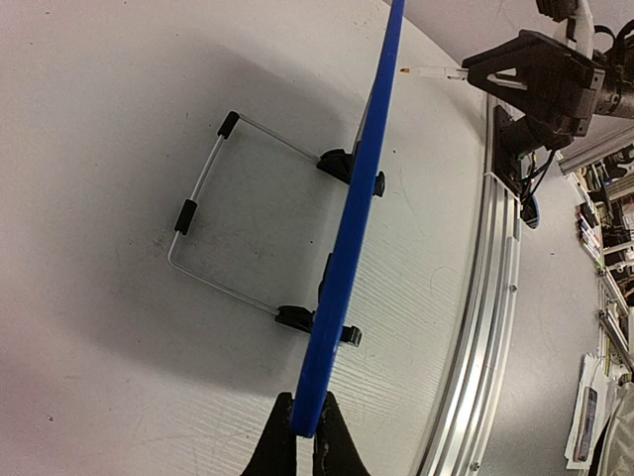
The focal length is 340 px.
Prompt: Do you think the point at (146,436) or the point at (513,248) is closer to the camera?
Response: The point at (146,436)

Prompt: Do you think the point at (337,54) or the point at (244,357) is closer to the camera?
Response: The point at (244,357)

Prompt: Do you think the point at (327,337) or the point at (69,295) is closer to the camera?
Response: The point at (327,337)

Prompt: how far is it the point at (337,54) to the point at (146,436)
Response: 469 mm

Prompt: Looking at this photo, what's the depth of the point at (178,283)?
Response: 242 mm

